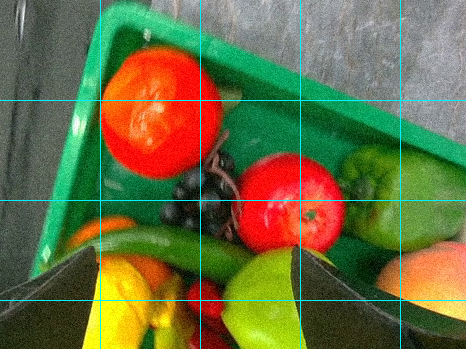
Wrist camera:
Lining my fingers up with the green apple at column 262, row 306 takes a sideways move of 4 centimeters to the right.
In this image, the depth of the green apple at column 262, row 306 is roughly 18 centimeters.
